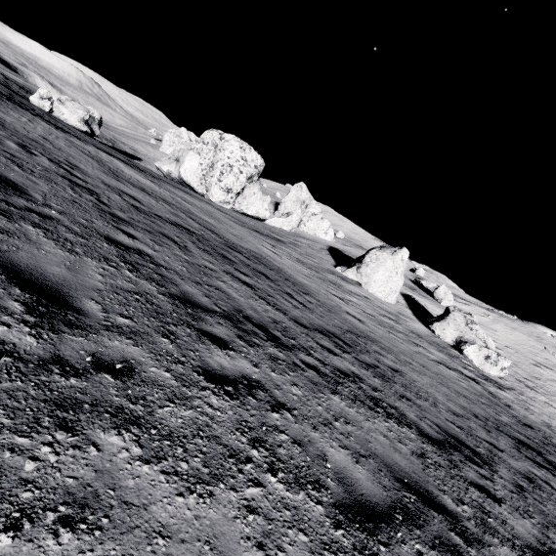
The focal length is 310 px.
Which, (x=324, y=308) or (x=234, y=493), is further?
(x=324, y=308)

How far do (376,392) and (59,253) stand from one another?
7007 mm

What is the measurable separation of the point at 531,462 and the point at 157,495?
40.1ft

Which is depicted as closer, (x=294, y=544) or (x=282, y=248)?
(x=294, y=544)

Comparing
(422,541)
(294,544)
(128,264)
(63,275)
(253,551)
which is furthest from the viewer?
(128,264)

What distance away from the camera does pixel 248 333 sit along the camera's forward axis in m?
6.16

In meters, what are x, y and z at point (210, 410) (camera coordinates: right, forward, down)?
(-0.73, 3.45, 1.45)

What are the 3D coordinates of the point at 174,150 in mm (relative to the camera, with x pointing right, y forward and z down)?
(-12905, 38808, -15899)

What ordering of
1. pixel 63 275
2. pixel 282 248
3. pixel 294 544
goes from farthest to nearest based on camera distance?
pixel 282 248 > pixel 63 275 > pixel 294 544

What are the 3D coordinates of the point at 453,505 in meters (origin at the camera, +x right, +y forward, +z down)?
(2.65, 4.76, 3.42)

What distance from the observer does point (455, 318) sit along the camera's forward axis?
78.7 ft

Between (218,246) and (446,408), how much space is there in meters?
9.77

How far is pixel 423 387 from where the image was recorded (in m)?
10.7

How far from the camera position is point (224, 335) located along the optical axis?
5.41m

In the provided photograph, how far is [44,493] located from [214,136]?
35.8 m

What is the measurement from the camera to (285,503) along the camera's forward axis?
2.92 meters

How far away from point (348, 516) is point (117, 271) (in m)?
4.76

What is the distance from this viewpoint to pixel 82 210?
7.17 m

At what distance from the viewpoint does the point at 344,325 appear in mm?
12560

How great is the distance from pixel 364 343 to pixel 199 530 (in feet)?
33.7

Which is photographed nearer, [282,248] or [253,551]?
[253,551]

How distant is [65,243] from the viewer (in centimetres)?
513

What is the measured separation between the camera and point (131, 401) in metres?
2.93
